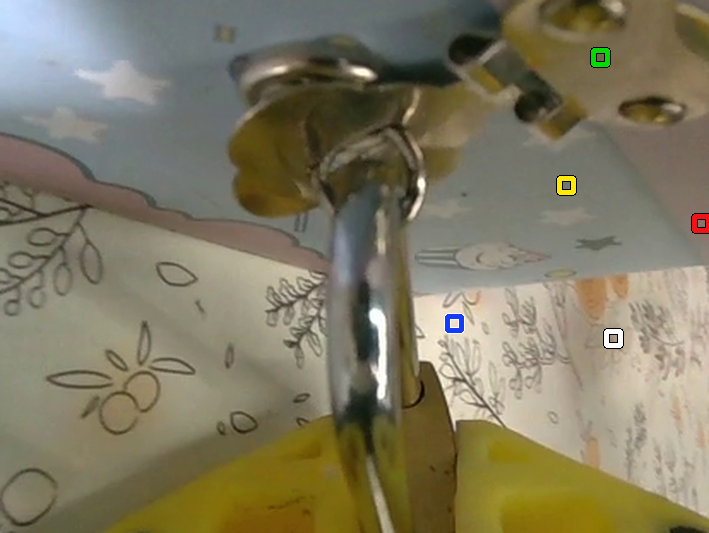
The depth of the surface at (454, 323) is 15 centimetres.
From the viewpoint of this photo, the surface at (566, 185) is 8 centimetres away.
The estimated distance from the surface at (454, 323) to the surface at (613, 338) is 13 centimetres.
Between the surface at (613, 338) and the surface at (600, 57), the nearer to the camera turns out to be the surface at (600, 57).
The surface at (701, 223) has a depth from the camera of 9 centimetres.
